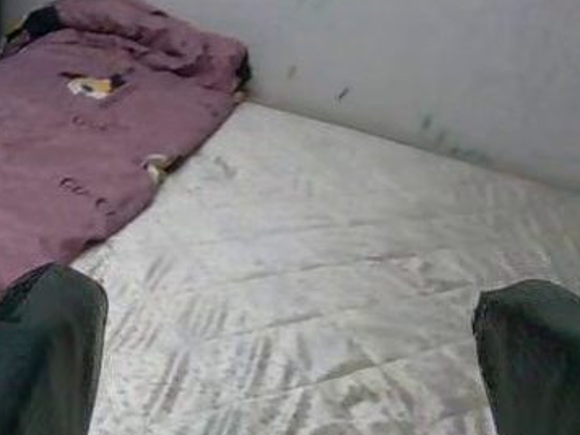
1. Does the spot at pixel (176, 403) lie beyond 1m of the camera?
no
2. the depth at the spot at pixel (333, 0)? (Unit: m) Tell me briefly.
1.31m.
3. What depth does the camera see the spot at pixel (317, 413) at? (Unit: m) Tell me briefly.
It's 0.62m away.
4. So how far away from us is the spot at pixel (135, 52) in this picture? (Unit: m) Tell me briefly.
Approximately 1.31m.
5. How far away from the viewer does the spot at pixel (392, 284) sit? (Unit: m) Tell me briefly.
0.87m or so.
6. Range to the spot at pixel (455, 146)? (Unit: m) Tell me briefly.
1.38m, roughly.
